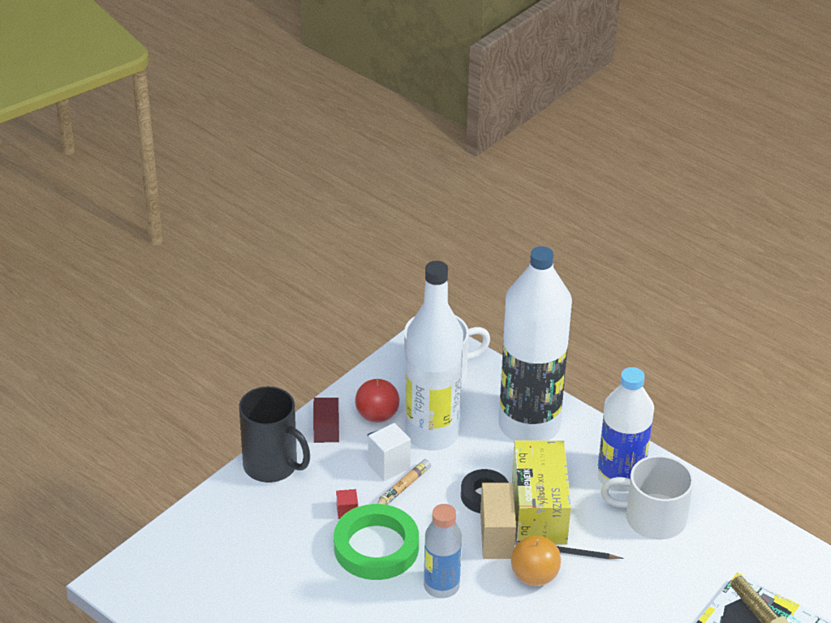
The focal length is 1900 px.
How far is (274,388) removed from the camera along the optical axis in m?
2.579

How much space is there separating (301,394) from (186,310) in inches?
13.32

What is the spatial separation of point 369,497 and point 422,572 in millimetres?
150

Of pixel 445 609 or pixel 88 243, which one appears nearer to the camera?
pixel 445 609

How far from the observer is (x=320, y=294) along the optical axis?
150.39 inches

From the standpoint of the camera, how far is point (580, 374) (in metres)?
3.653

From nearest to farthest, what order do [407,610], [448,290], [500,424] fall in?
1. [407,610]
2. [500,424]
3. [448,290]

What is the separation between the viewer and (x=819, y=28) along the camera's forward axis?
4.575 meters

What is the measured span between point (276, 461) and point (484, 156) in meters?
1.724

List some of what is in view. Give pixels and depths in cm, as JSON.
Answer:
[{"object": "mug", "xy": [655, 496], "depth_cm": 258.2}]

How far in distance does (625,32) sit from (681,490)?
7.219ft

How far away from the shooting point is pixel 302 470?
2.575 meters

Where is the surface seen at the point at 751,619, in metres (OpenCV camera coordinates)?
(0.408, 0.373, 2.303)

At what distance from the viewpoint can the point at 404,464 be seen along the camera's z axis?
8.555 ft

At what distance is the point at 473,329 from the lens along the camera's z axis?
273.3cm

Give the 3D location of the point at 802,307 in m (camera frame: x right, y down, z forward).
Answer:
(0.775, -0.009, 3.809)

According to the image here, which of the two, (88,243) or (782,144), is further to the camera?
(782,144)

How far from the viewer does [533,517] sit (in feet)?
8.149
